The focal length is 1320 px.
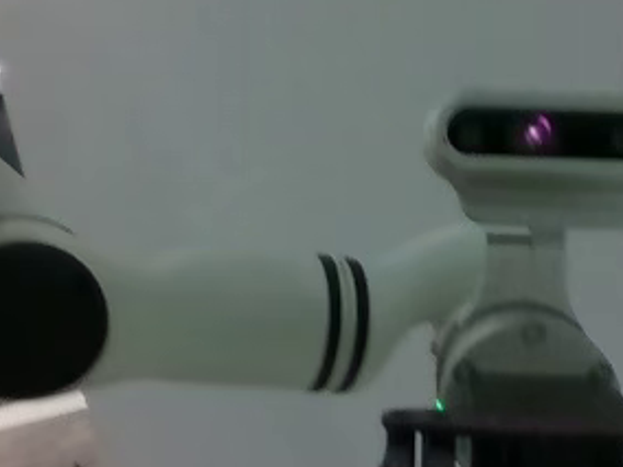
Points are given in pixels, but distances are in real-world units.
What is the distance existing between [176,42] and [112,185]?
0.092 metres

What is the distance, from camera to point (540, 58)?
757 millimetres

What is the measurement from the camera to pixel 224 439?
798 mm

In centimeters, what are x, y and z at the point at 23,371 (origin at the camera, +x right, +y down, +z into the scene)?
(-10.1, 4.9, 47.9)

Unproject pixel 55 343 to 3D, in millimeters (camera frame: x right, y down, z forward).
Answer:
(-90, 39, 481)

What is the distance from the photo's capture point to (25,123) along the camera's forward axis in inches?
31.55

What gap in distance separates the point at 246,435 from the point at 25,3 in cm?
28.4

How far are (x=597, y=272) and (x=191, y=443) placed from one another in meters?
0.262

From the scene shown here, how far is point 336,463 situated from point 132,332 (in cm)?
31.7

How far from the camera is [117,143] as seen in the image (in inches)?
31.25

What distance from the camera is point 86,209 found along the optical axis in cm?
79.9

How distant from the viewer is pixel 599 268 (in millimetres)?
761

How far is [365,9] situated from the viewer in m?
0.768

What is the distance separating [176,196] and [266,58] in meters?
0.097

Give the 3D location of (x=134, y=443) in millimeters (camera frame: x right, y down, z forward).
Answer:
(-105, 126, 805)

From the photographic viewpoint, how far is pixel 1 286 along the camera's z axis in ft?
1.553

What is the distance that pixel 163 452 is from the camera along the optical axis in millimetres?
803

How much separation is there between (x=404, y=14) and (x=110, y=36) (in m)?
0.172
